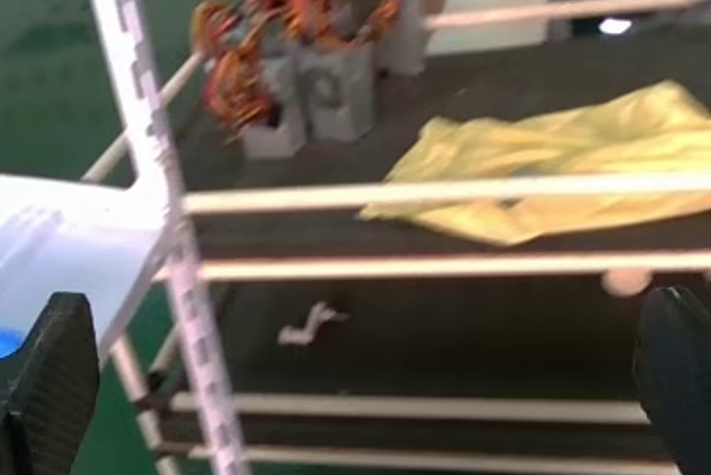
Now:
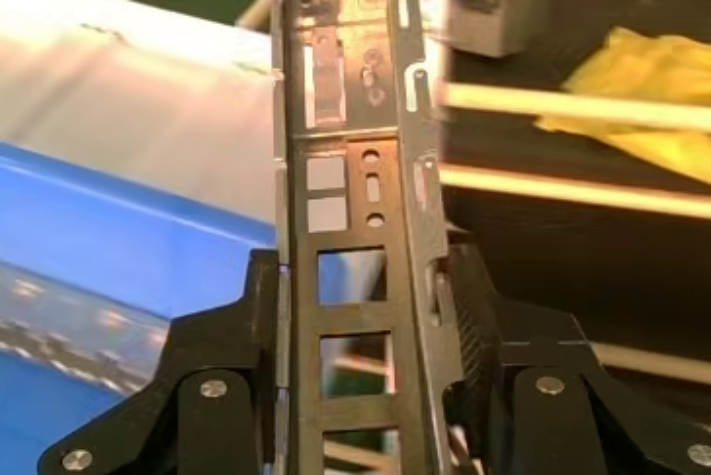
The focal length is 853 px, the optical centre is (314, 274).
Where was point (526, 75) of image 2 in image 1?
[360, 170]
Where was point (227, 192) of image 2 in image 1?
[0, 310]
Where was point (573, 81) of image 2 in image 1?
[395, 170]
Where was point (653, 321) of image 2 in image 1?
[513, 372]
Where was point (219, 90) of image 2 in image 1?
[6, 230]
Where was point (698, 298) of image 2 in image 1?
[552, 344]
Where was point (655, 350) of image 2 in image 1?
[515, 398]
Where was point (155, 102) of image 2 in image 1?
out of view
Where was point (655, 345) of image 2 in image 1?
[515, 392]
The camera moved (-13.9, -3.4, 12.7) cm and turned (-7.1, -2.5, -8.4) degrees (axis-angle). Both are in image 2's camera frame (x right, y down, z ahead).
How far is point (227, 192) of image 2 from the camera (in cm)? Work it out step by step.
Same point in image 1: (0, 310)
Lens distortion: small
Corrected for the turn = (0, 310) rotated by (7.1, 2.5, 8.4) degrees = (46, 162)
Disparity in x = 46 - 227 = -181 px
Pixels from centre = 46 - 314 = -268 px
Depth = (focal length * move right - pixels from centre * move ahead) / disparity = (853 * (-13.9) - (-268) * 12.7) / (-181) = (-11856.7 - (-3403.6)) / (-181) = -8453.1 / (-181) = 46.7 cm
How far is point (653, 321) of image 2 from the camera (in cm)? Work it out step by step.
Same point in image 1: (513, 372)
Lens distortion: small
Corrected for the turn = (513, 372) rotated by (7.1, 2.5, 8.4) degrees = (542, 297)
Disparity in x = 542 - 653 = -111 px
Pixels from centre = 542 - 314 = 228 px
Depth = (focal length * move right - pixels from centre * move ahead) / disparity = (853 * (-13.9) - 228 * 12.7) / (-111) = (-11856.7 - 2895.6) / (-111) = -14752.3 / (-111) = 132.9 cm
